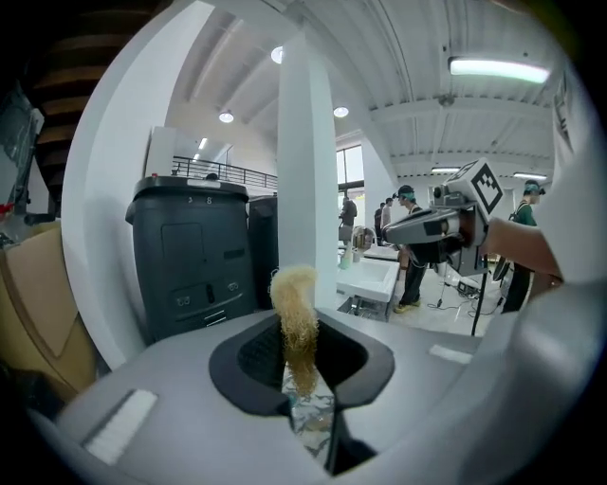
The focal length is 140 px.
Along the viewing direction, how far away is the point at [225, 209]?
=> 58.5 cm or so.
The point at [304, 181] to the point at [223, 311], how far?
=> Roughly 69.2 cm in a straight line.
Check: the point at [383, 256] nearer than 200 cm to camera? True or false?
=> True
